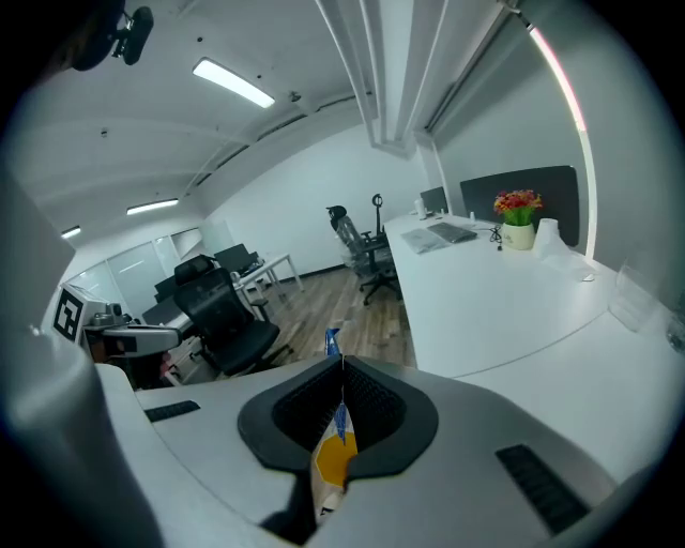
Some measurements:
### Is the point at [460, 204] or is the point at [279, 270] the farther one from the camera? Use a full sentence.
As for the point at [460, 204] and the point at [279, 270], the farther away is the point at [279, 270].

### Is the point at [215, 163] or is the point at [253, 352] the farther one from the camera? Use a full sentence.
As for the point at [215, 163] and the point at [253, 352], the farther away is the point at [215, 163].

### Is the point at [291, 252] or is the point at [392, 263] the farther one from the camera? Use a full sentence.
As for the point at [291, 252] and the point at [392, 263], the farther away is the point at [291, 252].

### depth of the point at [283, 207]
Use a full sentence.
In this image, the depth of the point at [283, 207] is roughly 308 cm.

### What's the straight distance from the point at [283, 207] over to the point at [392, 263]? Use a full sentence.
The distance from the point at [283, 207] to the point at [392, 263] is 263 cm.

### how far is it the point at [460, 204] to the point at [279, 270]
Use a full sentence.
From the point at [460, 204] to the point at [279, 270] it is 372 cm.

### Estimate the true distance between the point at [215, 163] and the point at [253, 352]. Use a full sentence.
The 3D distance between the point at [215, 163] and the point at [253, 352] comes to 465 cm.

